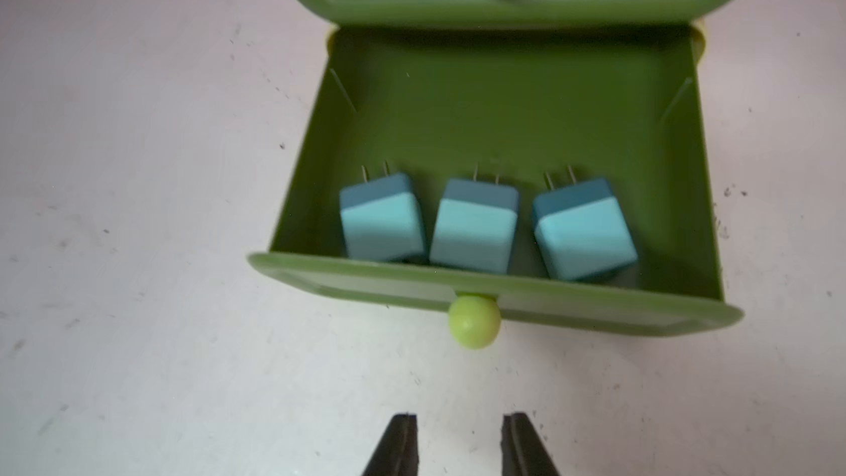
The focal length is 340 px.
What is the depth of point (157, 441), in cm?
17.9
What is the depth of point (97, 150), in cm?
25.4
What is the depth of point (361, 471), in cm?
16.7
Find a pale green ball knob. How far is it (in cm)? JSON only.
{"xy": [473, 313], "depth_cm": 13.9}
